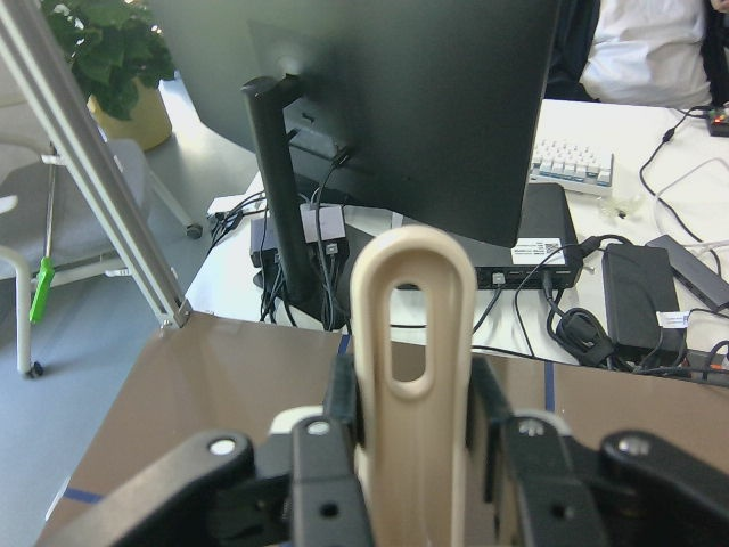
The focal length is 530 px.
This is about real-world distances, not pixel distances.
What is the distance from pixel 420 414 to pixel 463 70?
41.3cm

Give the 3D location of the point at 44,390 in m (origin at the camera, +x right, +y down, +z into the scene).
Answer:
(-0.995, 0.363, 1.610)

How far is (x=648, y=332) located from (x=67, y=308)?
1.859m

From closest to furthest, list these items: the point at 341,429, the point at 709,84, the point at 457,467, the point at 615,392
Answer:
the point at 341,429 < the point at 457,467 < the point at 615,392 < the point at 709,84

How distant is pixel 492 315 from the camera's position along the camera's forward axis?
0.780 metres

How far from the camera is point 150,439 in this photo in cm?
58.6

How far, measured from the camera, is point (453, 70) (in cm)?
49.4

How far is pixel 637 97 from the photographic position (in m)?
1.300

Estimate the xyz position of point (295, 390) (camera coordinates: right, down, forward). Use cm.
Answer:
(-8.7, 13.9, 62.0)

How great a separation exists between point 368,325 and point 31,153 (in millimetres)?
1903

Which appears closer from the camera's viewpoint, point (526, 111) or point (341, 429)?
point (341, 429)

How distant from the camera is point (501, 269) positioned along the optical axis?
786mm

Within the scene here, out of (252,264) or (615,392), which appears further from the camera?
(252,264)

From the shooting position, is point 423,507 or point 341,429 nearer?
point 341,429

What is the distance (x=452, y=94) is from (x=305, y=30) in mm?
183

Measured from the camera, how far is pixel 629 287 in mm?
688

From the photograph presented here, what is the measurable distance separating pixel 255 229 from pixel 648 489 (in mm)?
865

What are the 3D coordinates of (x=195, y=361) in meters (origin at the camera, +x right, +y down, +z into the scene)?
(-0.218, 0.113, 0.660)

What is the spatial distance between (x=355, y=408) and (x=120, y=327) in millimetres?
1852

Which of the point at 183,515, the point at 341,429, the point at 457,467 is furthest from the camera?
the point at 457,467

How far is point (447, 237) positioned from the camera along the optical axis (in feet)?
0.431

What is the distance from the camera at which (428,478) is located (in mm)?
155

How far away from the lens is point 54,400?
1.582 m
